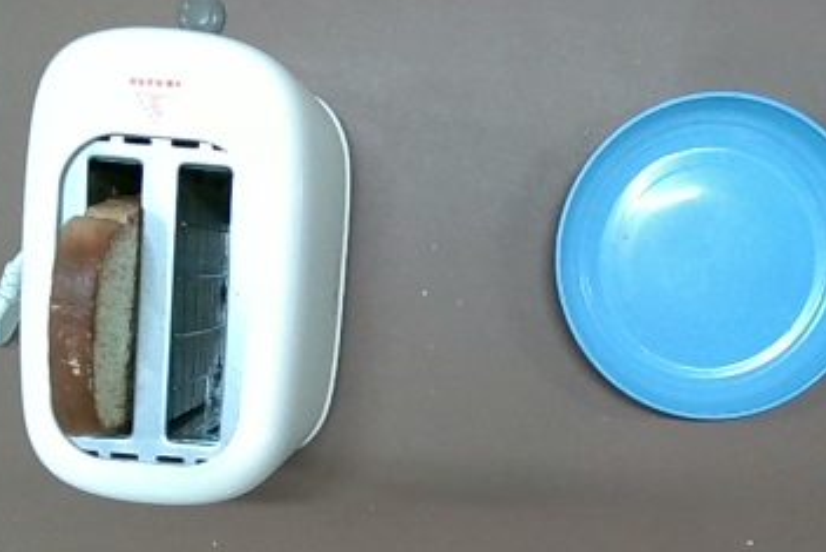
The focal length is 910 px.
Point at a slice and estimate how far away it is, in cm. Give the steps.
Location: (95, 276)
Edges: (88, 434), (98, 204)
Span in the image = √((98 − 88)² + (434 − 204)²) = 230 px
Actual span ≈ 10.1 cm
Depth = focal length × actual span ÷ span in the image = 910 × 10.1 ÷ 230 = 40.0 cm
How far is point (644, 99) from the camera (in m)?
0.563
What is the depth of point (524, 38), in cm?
55.8
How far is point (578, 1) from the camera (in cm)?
55.6
